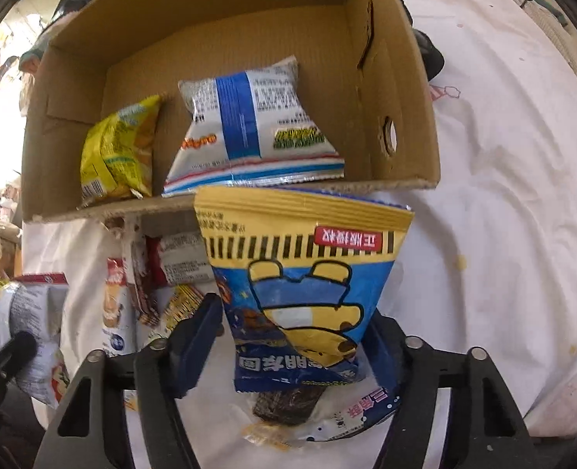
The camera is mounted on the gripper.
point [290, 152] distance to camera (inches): 5
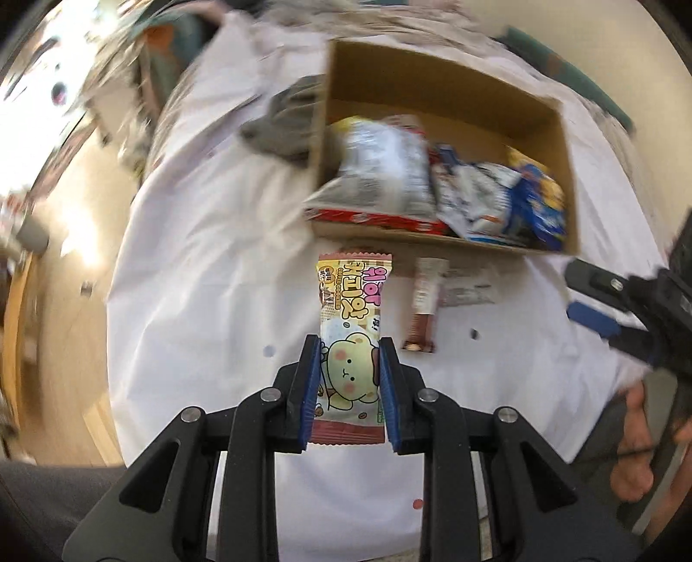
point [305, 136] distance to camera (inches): 11
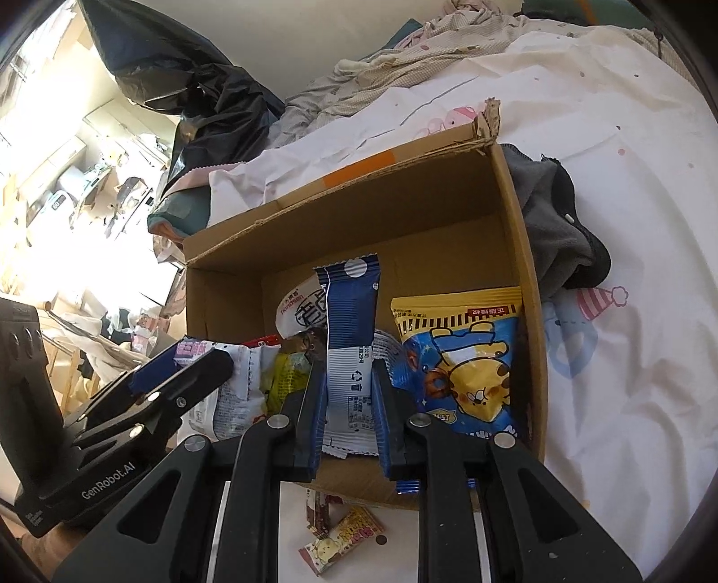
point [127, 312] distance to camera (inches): 72
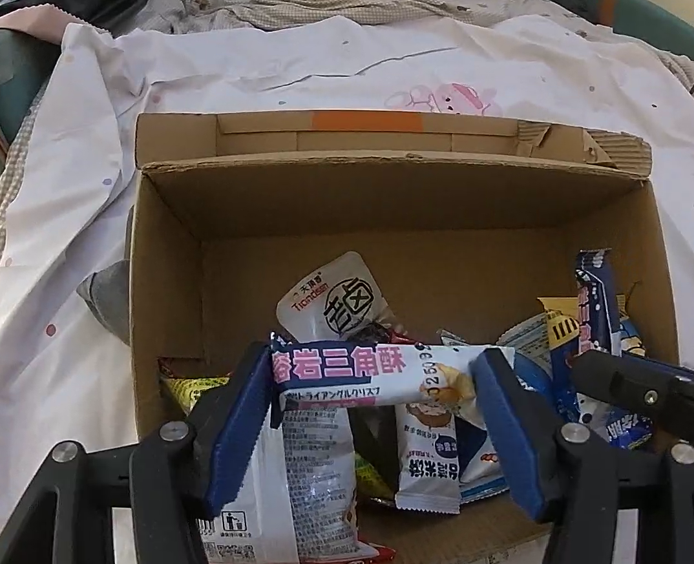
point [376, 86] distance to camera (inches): 20
